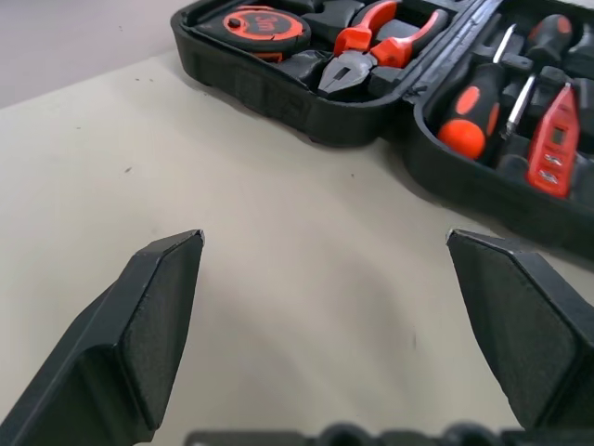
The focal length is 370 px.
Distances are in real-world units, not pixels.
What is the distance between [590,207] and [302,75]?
0.459 ft

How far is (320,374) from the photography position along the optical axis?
11.6 centimetres

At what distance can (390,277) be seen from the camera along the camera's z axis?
0.463 feet

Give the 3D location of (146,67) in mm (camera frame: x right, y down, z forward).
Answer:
(-93, -99, 226)

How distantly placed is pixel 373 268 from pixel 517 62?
0.581ft

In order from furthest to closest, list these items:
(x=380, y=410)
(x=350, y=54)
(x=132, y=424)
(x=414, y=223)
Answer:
(x=350, y=54) → (x=414, y=223) → (x=380, y=410) → (x=132, y=424)

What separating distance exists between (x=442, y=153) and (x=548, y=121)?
0.245 ft

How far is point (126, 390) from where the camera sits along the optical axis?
0.063 meters

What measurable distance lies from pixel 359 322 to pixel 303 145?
0.100 metres

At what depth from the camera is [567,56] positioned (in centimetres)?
23.8

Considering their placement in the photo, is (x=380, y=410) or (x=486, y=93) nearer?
(x=380, y=410)

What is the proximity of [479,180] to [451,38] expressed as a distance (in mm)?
121

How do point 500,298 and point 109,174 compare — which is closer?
point 500,298

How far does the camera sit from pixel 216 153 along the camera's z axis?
7.09 inches

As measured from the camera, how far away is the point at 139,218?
0.150 m

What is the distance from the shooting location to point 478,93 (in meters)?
0.190

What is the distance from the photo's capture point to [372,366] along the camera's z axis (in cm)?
11.8

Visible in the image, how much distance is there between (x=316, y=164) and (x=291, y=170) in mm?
13

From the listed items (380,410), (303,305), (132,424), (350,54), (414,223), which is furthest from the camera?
(350,54)

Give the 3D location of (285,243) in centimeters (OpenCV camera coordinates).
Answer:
(-0.4, 0.7, 14.8)

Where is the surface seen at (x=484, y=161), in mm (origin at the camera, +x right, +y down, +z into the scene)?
(91, -31, 176)

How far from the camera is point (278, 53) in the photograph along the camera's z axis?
0.650ft

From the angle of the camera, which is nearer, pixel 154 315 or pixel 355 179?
pixel 154 315
